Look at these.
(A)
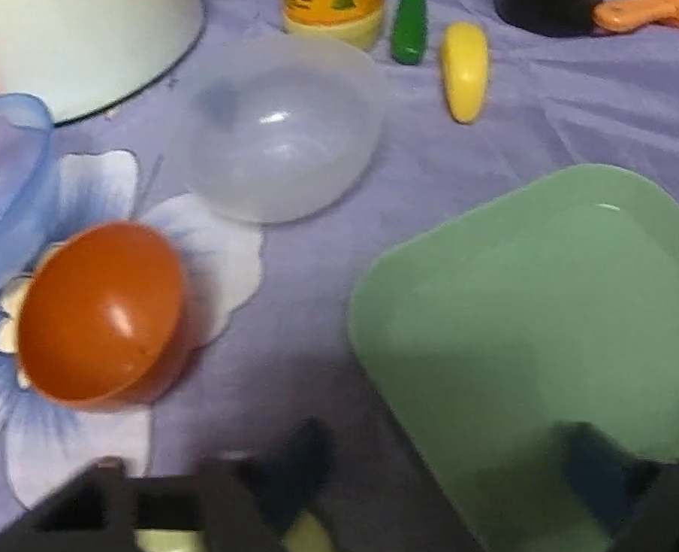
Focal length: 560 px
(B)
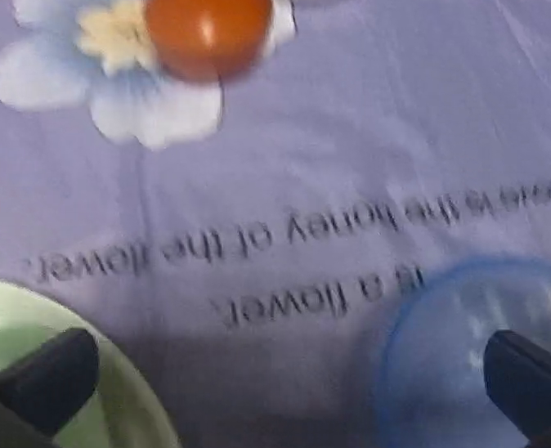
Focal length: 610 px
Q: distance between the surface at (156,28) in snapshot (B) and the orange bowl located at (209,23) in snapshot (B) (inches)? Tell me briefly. roughly 1.4 inches
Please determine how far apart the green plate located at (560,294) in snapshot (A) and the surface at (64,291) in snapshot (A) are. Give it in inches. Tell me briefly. 7.1 inches
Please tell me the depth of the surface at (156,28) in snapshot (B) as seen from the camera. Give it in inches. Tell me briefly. Maybe 11.3 inches.
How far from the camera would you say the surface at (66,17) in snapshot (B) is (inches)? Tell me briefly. About 13.0 inches from the camera.
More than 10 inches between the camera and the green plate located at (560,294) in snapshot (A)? Nope.
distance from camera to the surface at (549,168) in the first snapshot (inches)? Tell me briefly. About 9.0 inches from the camera.
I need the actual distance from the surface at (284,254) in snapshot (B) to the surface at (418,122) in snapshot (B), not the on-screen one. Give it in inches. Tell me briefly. Just about 4.2 inches.
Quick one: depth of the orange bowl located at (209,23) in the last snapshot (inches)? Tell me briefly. It's about 12.2 inches away.
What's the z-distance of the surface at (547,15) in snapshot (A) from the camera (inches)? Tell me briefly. Around 10.9 inches.
